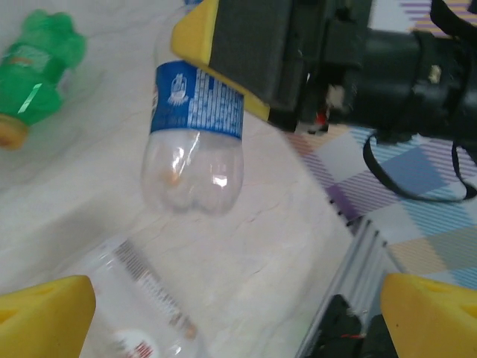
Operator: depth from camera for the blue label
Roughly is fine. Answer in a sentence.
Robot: Along the camera's viewing axis, the blue label is 16 centimeters out.
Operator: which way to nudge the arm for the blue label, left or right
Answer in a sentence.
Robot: Measured against the claw, the blue label lies left.
